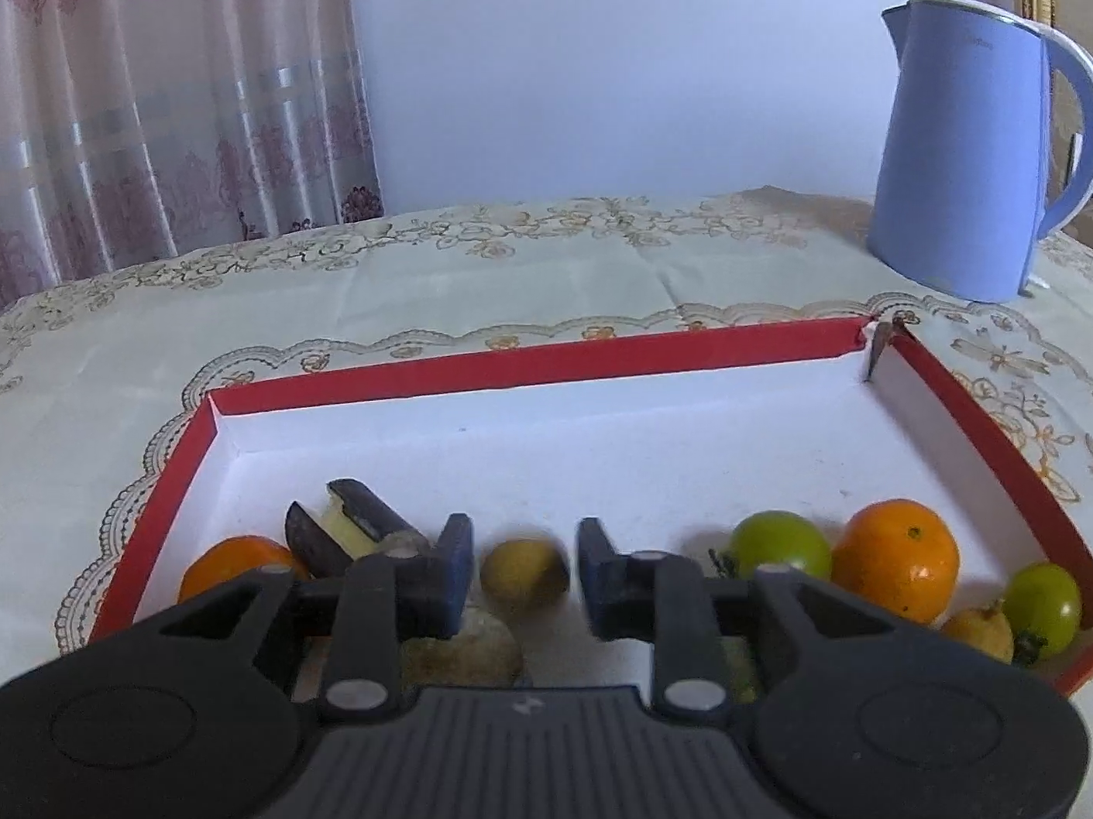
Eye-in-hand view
Prompt: In camera depth, does carrying the green fruit at pixel (773, 536) to the kettle take it farther from the lens or closer to the lens? Answer in JSON.
Response: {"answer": "farther"}

Prompt: Going by the photo, to move the yellowish fruit at pixel (524, 574) to where the green fruit at pixel (773, 536) is, would you go right or left? Answer in JSON.
Response: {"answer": "right"}

Prompt: in the picture, is the kettle down or up relative to the yellowish fruit at pixel (524, 574)? Answer in JSON.
Response: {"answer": "up"}

Prompt: If you use the kettle as a reference, is the yellowish fruit at pixel (524, 574) on the left or the right in the photo? Answer in JSON.
Response: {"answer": "left"}

Prompt: With respect to the camera, is the yellowish fruit at pixel (524, 574) moved farther or closer when it's brought to the kettle? Answer in JSON.
Response: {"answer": "farther"}

Prompt: In screen terms, is the kettle up or down from the green fruit at pixel (773, 536)? Answer in JSON.
Response: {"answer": "up"}

Prompt: If the gripper fingers can only open to 0.01 meters, is the yellowish fruit at pixel (524, 574) too wide to fit between them? Answer in JSON.
Response: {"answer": true}

